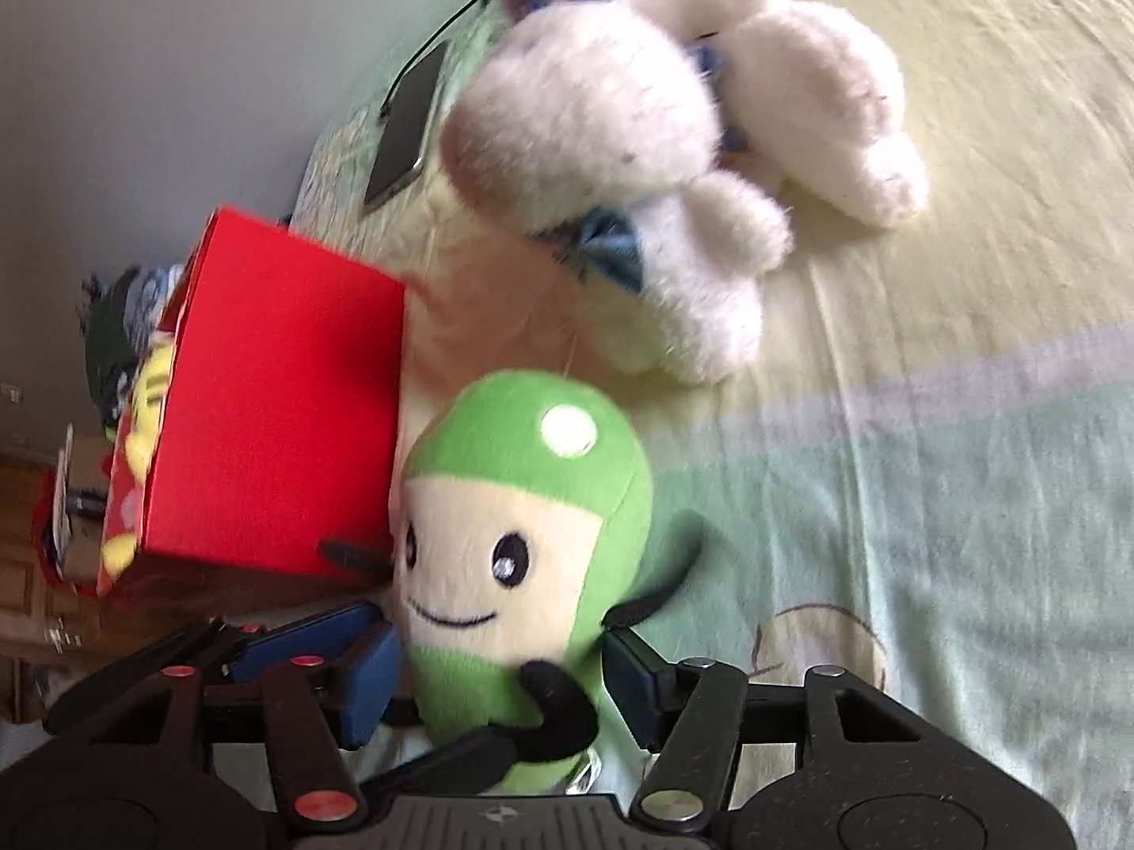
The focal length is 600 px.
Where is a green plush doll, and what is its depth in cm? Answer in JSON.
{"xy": [525, 546], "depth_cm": 14.3}
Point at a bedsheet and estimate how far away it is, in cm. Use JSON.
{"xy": [937, 467], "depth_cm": 12.6}
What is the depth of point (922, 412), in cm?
13.1
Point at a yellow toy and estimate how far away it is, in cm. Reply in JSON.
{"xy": [145, 407], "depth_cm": 32.7}
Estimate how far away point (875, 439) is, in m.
0.141
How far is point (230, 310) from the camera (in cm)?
26.6
